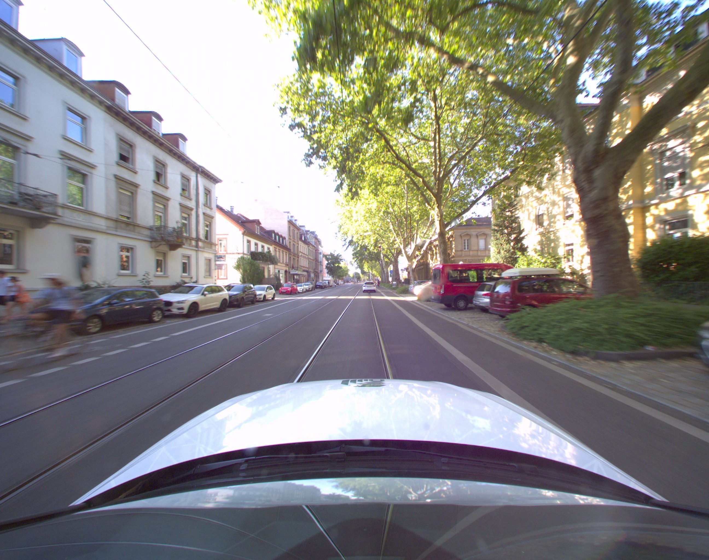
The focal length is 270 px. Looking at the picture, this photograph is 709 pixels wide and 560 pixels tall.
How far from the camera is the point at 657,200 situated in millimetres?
14947

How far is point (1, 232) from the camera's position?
1010cm

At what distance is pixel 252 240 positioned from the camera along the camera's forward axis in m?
37.5

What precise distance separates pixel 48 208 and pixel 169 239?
8.33 meters

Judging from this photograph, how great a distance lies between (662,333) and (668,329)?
0.19m

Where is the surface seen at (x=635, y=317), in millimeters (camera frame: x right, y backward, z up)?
(6060, -5819, -835)

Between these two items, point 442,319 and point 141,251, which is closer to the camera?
point 442,319

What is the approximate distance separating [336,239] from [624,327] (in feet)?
150

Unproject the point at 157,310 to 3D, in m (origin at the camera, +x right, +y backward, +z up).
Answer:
(-8.51, -11.18, -1.32)

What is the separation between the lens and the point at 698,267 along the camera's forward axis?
423 inches

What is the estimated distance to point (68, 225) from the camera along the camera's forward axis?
1364cm

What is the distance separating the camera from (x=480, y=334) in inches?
310

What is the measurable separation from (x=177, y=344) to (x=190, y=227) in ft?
68.2

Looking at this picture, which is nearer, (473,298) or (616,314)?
(616,314)

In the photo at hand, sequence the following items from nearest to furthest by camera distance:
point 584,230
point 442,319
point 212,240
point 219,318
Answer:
1. point 584,230
2. point 442,319
3. point 219,318
4. point 212,240

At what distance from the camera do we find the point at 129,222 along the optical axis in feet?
56.9

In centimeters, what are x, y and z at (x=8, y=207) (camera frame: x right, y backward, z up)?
(-1404, -1059, 279)

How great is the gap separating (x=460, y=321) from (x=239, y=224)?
31946mm

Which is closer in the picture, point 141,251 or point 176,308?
point 176,308

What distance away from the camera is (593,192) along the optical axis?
6.75 meters

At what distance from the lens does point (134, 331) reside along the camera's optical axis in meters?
9.30

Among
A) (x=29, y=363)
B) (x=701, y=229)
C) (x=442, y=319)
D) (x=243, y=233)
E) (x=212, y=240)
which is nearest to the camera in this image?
(x=29, y=363)

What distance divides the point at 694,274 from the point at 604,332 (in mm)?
10145
